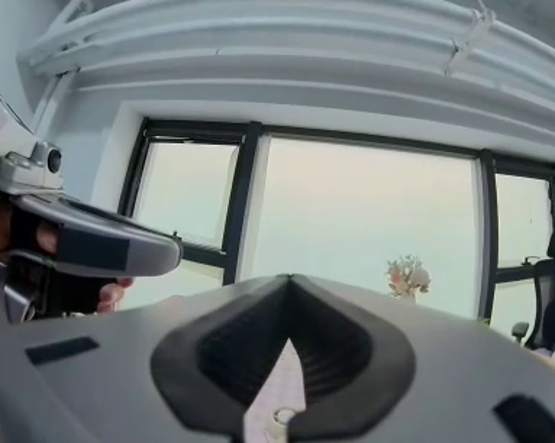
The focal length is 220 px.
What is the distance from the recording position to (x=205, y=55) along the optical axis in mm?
1022

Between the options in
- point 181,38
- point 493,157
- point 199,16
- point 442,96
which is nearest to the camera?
point 199,16

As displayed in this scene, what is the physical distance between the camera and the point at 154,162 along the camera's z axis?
4.993ft

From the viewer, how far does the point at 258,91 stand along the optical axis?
1.100 m

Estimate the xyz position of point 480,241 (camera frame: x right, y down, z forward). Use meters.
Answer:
(1.397, 0.215, 1.211)

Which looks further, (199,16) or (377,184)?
(377,184)

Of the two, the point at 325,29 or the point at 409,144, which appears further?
the point at 409,144

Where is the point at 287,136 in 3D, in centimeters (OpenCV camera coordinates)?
(6.5, -56.4, 138.5)

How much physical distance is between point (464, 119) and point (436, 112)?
0.198 metres

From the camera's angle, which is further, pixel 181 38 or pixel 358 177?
pixel 358 177

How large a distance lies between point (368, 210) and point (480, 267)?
92.6cm

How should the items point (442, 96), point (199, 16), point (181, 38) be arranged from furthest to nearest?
point (442, 96) > point (181, 38) > point (199, 16)

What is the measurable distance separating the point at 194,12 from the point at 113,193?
1.293 meters

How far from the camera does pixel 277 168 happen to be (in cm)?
141.6

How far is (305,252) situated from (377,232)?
0.474 meters

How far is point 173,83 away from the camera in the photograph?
117.9cm

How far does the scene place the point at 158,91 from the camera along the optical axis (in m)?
1.192

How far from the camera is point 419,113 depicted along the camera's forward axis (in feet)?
3.221

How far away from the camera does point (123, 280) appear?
142 mm

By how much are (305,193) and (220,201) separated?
0.557 m

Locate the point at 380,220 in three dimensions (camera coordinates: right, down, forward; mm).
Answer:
(652, 14, 1327)

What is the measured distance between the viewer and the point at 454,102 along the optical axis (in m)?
0.951

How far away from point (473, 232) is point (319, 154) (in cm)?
124.0
